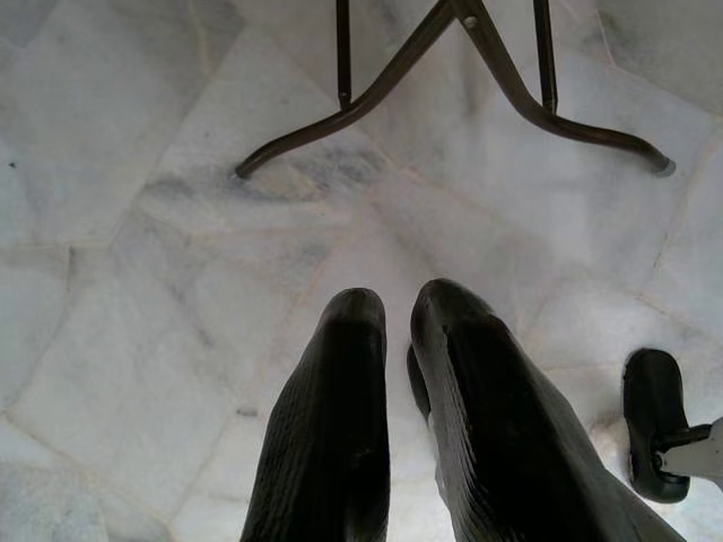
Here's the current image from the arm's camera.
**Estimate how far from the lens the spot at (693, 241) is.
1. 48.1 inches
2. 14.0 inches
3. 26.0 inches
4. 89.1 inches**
3. 26.0 inches

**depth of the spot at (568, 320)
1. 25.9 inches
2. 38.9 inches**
1. 25.9 inches

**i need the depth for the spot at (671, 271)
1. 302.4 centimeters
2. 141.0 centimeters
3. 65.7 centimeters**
3. 65.7 centimeters

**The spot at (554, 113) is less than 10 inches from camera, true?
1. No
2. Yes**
1. No

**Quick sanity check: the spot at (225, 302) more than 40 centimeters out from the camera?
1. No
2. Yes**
2. Yes

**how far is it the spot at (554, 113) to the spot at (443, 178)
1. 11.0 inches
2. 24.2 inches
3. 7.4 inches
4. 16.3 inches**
3. 7.4 inches

